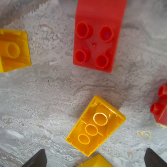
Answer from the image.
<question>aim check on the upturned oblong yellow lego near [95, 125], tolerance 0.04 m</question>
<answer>yes</answer>
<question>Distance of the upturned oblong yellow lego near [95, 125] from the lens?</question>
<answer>About 0.102 m from the camera.</answer>
